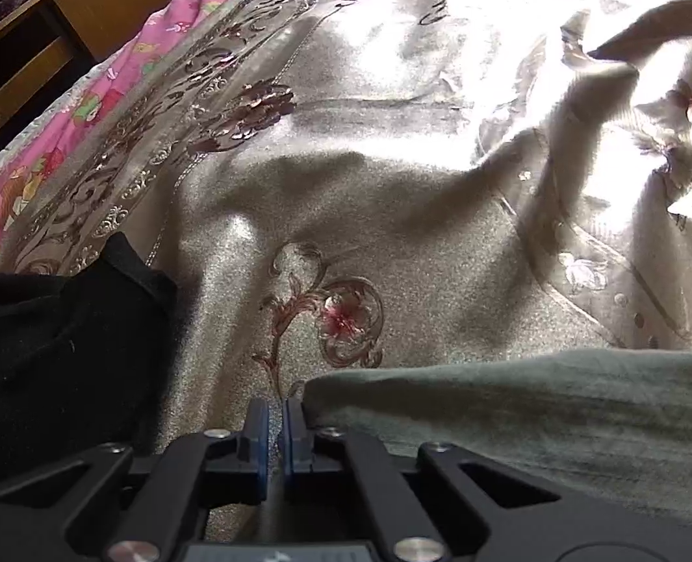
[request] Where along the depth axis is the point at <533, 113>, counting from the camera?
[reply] Maybe 22.3cm.
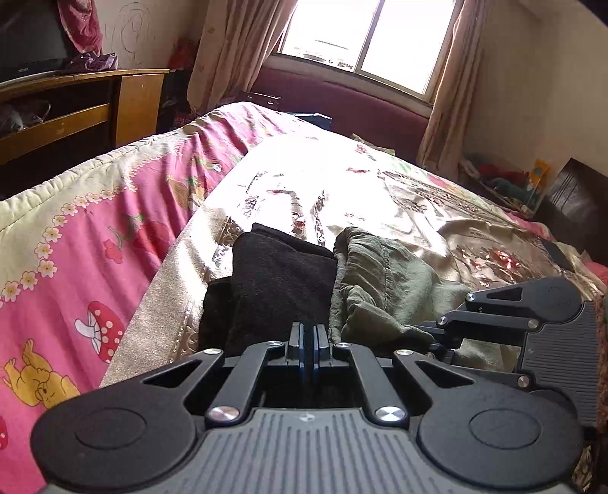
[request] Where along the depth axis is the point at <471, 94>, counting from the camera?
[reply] Maybe 172.4cm.
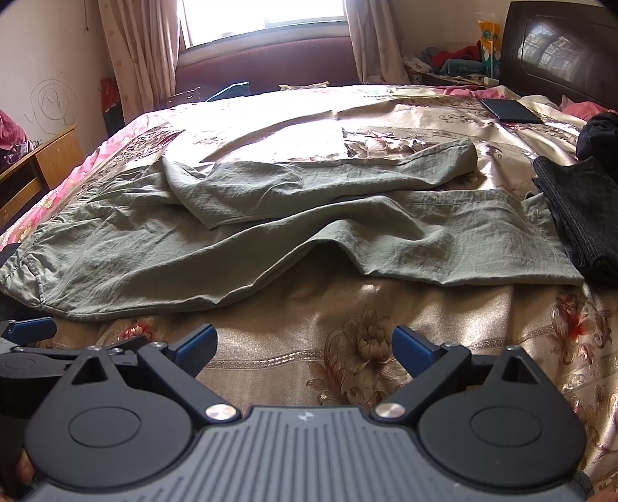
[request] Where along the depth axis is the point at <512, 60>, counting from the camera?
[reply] Maybe 89.1cm.
